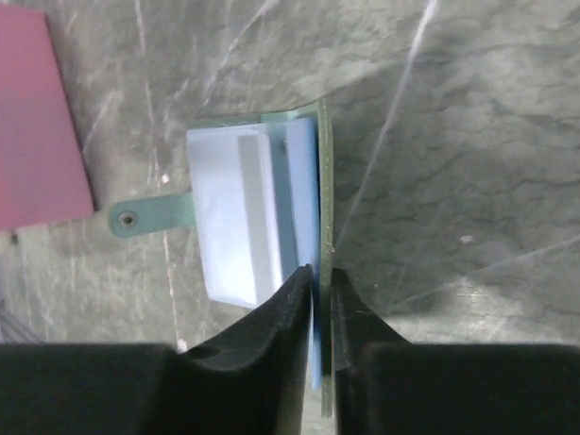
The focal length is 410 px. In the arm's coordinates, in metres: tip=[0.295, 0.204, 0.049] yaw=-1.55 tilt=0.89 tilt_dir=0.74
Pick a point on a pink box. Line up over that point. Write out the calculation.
Pink box: at (4, 156)
Spot straight below the gripper: (378, 251)
Error right in the picture ≈ -0.282 m
Error up in the picture ≈ 0.032 m
Picture right, in the arm's axes = (cos(yaw), sin(yaw)) = (cos(-1.55), sin(-1.55)) = (0.021, -1.000)
Picture up, in the arm's axes = (-sin(yaw), cos(yaw)) = (1.000, 0.021)
Move = error right · picture right + error up · picture up = -0.282 · (0.021, -1.000) + 0.032 · (1.000, 0.021) = (0.026, 0.283) m
New position = tip + move = (0.295, 0.204) + (0.026, 0.283) = (0.321, 0.487) m
Distance to move = √(0.026² + 0.283²) = 0.284 m
Lined up to begin with (within 0.02 m)? 0.284 ≥ 0.02, so no
